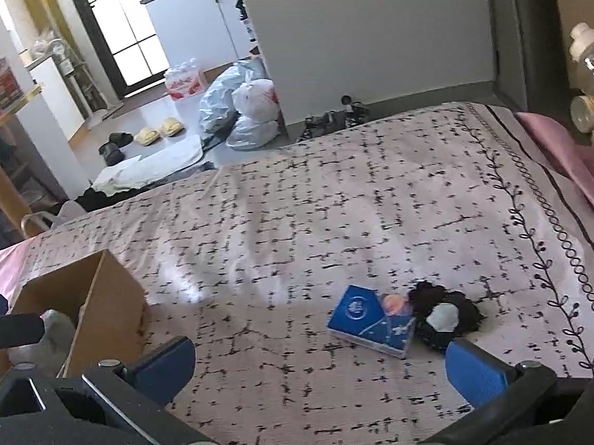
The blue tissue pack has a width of 70 millimetres.
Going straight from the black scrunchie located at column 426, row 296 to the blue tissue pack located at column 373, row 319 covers 51 millimetres.
